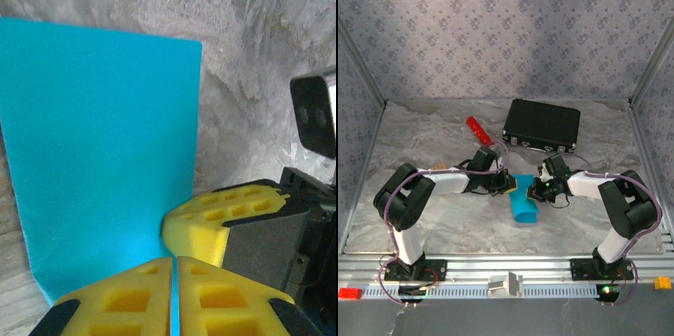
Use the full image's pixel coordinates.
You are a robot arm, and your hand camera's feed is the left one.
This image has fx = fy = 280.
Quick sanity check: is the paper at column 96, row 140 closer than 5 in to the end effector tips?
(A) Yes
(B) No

A

